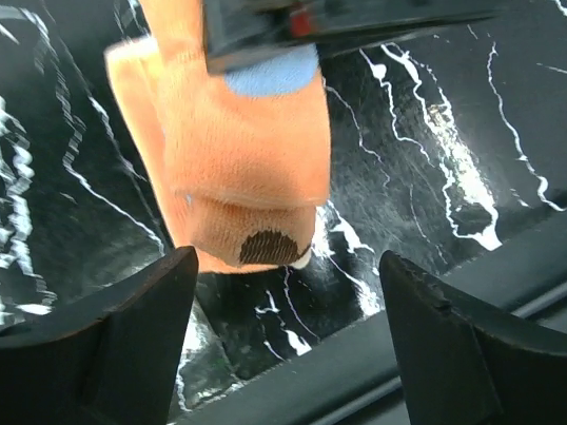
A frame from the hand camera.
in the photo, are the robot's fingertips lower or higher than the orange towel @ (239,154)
Lower.
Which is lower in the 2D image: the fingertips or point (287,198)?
The fingertips.
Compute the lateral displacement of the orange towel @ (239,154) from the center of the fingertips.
Left 16 millimetres.
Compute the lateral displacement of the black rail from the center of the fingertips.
Right 42 millimetres.
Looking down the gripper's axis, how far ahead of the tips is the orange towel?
21 millimetres.
